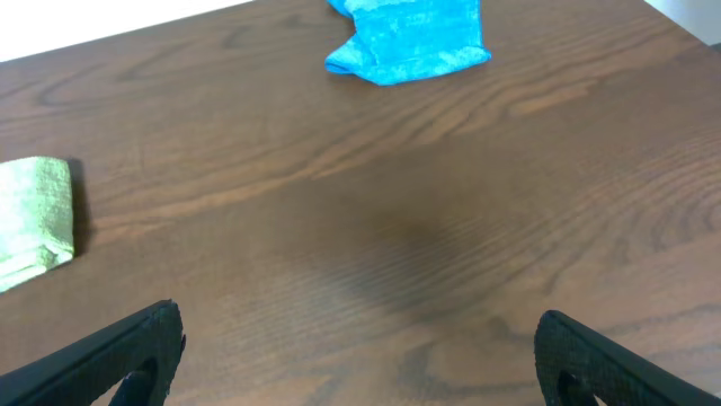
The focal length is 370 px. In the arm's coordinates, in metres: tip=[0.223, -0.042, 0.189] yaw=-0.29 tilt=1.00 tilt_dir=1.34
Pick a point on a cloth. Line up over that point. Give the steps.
Cloth: pixel (417, 41)
Where the gripper would land: (382, 399)
Error right in the picture ≈ 0.053 m
Error up in the picture ≈ 0.376 m
Picture right, in the arm's axes = (cos(yaw), sin(yaw)) = (cos(-0.29), sin(-0.29)) = (0.958, -0.286)
Picture up, in the arm's axes = (-sin(yaw), cos(yaw)) = (0.286, 0.958)
Move = error right · picture right + error up · picture up = 0.053 · (0.958, -0.286) + 0.376 · (0.286, 0.958) = (0.158, 0.345) m
New position = tip + move = (0.223, -0.042) + (0.158, 0.345) = (0.381, 0.303) m
Distance to move = √(0.158² + 0.345²) = 0.379 m
Lined up before moving (within 0.02 m)? 0.379 ≥ 0.02, so no
